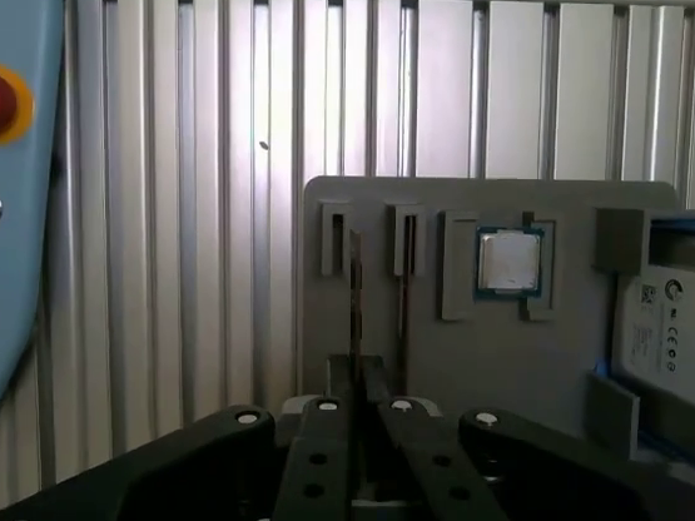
How wide do my fingers need to spread to hold the square silver processor chip at x=507, y=251? [centimetres] Just the number. 3.2
Using depth, how far is the square silver processor chip at x=507, y=251 from the grey parts tray at x=521, y=355? [centimetres] Just the number. 6.3
How far away does the grey parts tray at x=521, y=355 sit from the point where this was shot? [centimetres] Just the number. 27.5
